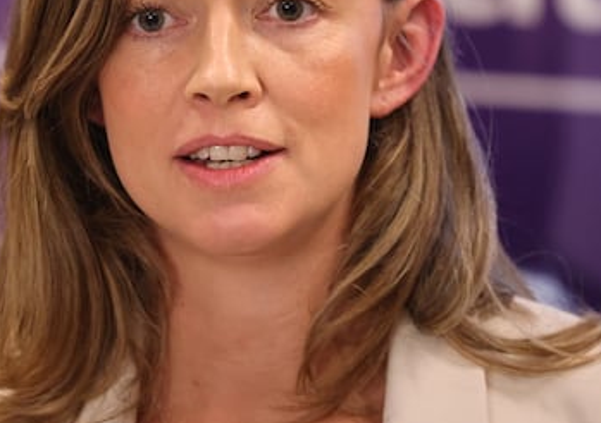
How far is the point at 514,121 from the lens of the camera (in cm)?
481

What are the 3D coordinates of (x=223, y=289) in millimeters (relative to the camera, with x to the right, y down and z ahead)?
(-70, 71, 3364)

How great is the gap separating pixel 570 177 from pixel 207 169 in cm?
173

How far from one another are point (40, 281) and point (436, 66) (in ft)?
1.39

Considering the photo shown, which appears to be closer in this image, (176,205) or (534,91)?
(176,205)

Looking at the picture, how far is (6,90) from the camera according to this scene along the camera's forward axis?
11.1 feet

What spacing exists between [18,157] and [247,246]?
1.26 feet

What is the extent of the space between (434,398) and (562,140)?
1595 millimetres

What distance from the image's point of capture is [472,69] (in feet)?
15.8

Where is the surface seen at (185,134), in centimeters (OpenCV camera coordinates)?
(-10, -6, 312)

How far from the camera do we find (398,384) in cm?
329

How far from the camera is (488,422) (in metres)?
3.23

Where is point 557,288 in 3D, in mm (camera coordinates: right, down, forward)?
(327, 98, 4733)

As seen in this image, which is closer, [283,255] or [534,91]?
[283,255]

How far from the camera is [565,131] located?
15.8 ft

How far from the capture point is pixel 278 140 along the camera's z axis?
10.2ft

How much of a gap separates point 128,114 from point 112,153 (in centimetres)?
14

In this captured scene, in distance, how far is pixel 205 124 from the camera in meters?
3.10

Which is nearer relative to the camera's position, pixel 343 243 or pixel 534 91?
pixel 343 243

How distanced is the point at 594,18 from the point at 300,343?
148cm

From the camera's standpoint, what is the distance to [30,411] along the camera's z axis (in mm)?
3392
